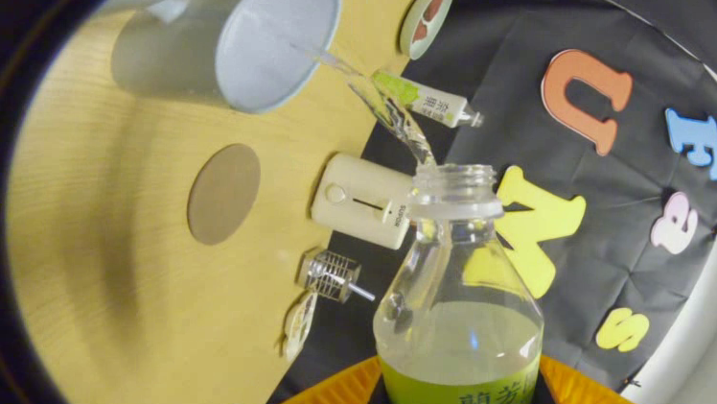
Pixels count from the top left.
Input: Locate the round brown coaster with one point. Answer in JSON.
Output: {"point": [224, 194]}
